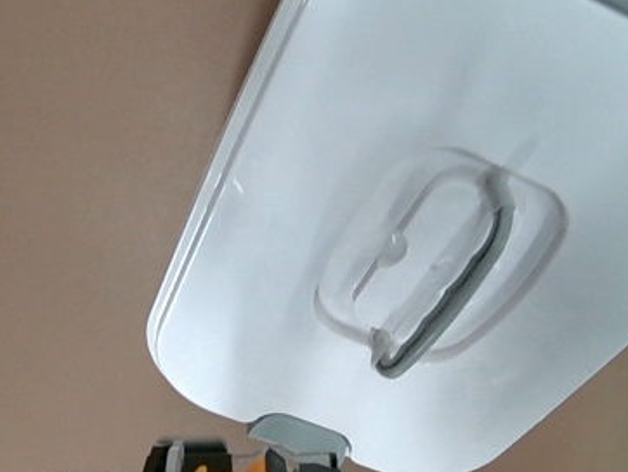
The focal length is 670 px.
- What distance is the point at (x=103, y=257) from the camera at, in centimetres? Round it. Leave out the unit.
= 54
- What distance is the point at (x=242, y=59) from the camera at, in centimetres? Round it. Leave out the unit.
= 44
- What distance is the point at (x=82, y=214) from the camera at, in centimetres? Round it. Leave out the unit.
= 52
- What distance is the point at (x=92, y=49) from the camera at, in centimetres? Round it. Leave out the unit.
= 44
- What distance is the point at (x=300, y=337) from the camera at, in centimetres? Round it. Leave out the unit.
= 37
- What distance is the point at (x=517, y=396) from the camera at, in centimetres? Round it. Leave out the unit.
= 39
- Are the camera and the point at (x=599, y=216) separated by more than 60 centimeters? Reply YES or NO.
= NO
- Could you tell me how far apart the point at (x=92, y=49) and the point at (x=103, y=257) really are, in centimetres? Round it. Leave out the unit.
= 18
